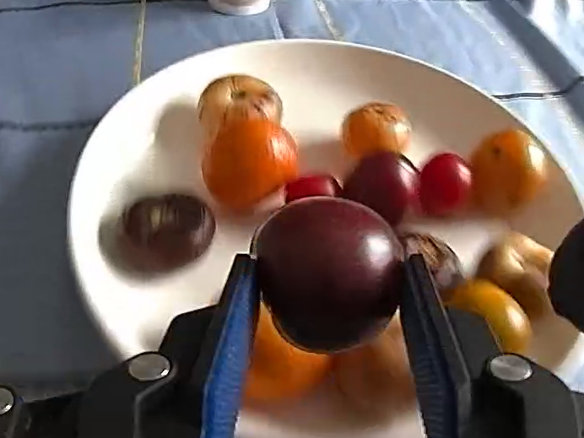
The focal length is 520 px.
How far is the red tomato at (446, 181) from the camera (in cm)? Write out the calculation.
Physical span ≈ 3.2 cm
Edge pixels: (446, 153), (446, 215)
Span in pixels = 215 - 153 = 62 px
Distance = focal length · physical span / span in pixels = 520 · 3.2 / 62 = 26.8 cm
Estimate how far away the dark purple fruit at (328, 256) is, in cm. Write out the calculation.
Physical span ≈ 3.7 cm
Edge pixels: (316, 196), (347, 348)
Span in pixels = √((347 - 316)² + (348 - 196)²) = 155 px
Distance = focal length · physical span / span in pixels = 520 · 3.7 / 155 = 12.4 cm
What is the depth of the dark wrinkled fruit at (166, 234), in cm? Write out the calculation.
Physical span ≈ 3.3 cm
Edge pixels: (161, 195), (171, 269)
Span in pixels = √((171 - 161)² + (269 - 195)²) = 75 px
Distance = focal length · physical span / span in pixels = 520 · 3.3 / 75 = 22.9 cm
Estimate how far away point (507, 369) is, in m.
0.08
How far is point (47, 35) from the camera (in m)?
0.36
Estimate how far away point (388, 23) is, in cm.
45.3
